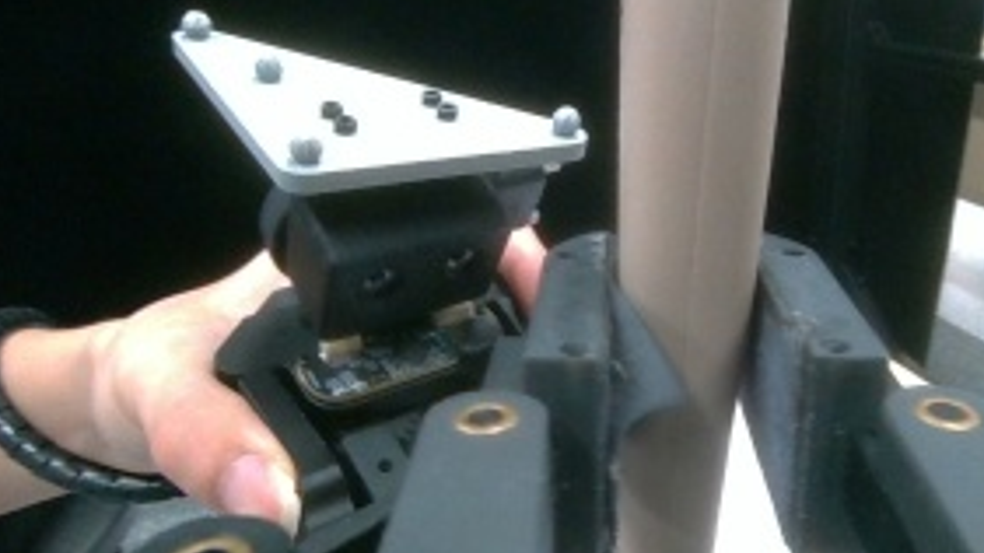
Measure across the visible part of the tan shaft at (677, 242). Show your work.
Physical span ≈ 1.6 cm
Edge pixels: (622, 240), (758, 247)
Span in the image = √((758 − 622)² + (247 − 240)²) = 136 px
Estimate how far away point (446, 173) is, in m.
0.156
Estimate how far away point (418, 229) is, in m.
0.163
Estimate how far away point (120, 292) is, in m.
1.113
